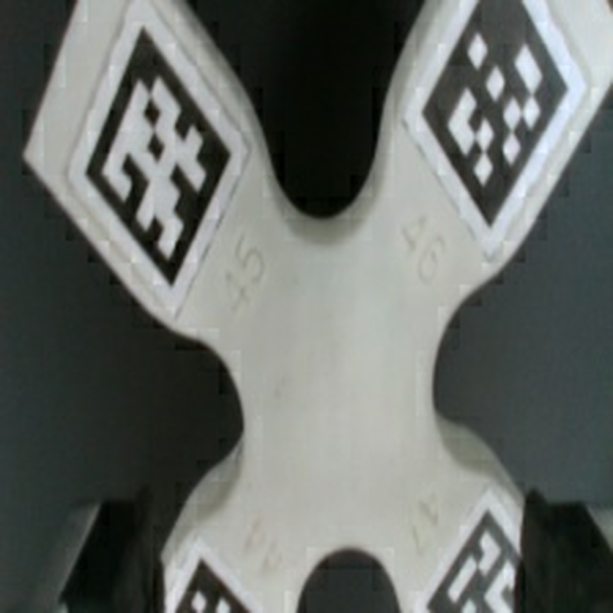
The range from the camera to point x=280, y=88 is 11 cm.
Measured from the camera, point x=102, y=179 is 9 cm away.
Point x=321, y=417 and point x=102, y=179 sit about 5 cm from each other.
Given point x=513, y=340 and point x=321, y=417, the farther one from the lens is point x=513, y=340.
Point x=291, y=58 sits 11 cm from the camera.
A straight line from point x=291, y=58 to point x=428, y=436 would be 6 cm long.
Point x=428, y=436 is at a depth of 9 cm.
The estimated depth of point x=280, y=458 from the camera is 10 cm.
